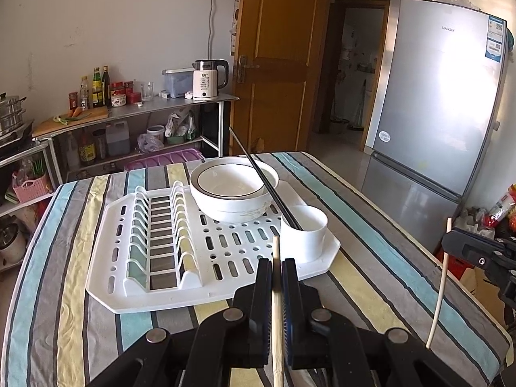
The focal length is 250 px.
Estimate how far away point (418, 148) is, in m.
0.912
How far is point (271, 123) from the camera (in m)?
1.813
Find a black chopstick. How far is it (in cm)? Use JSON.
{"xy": [284, 211], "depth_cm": 36.4}
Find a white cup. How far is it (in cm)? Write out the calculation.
Pixel: (304, 245)
Opposite edges: (280, 231), (324, 238)
Size in the image = √((324 − 280)² + (238 − 231)²) = 45 px
Real size ≈ 6.3 cm
Distance from the camera = focal length × real size / size in the image = 250 × 6.3 / 45 = 35.0 cm
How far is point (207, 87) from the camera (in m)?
1.257
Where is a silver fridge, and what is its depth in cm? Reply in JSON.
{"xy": [450, 52], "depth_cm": 65.4}
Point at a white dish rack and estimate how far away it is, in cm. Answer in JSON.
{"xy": [161, 254], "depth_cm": 34.8}
